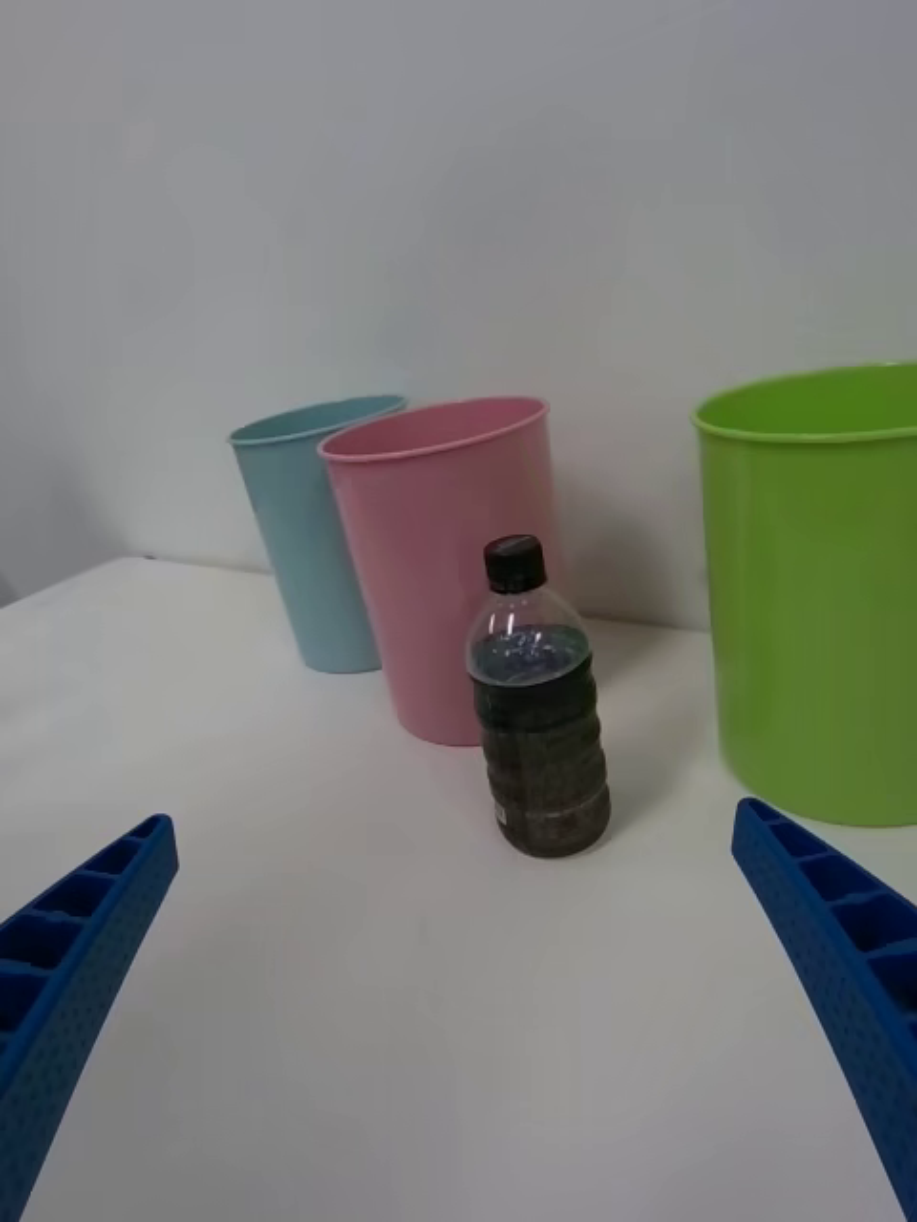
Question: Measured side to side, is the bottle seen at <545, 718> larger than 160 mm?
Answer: no

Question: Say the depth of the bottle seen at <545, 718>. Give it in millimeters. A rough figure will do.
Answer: about 392 mm

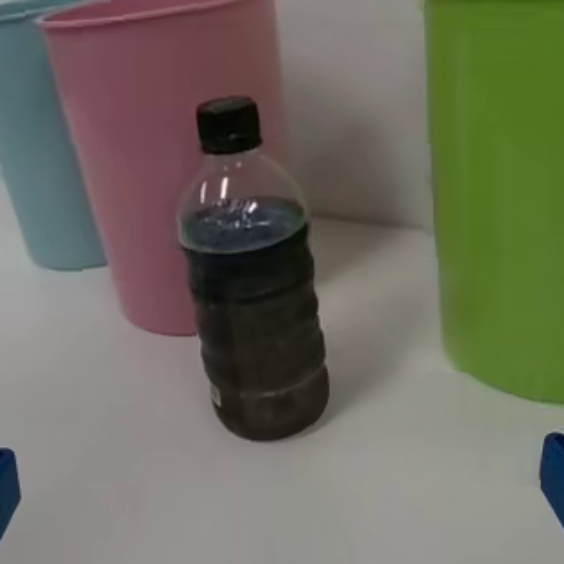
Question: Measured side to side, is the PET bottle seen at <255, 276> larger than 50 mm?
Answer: yes

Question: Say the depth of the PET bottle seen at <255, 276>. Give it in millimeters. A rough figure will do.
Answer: about 347 mm

